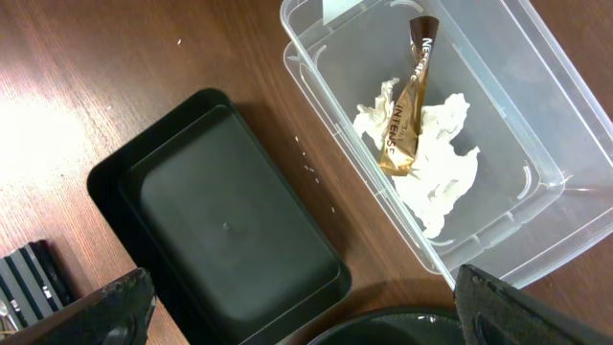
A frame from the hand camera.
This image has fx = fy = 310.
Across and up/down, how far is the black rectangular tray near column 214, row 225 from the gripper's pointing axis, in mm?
111 to the left, then 146 down

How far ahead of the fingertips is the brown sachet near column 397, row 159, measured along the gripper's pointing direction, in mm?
236

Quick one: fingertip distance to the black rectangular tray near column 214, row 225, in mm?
297

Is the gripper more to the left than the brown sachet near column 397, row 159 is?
Yes

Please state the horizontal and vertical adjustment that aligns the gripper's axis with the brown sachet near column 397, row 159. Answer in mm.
96 to the right, then 61 down

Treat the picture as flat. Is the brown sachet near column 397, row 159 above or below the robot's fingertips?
Above

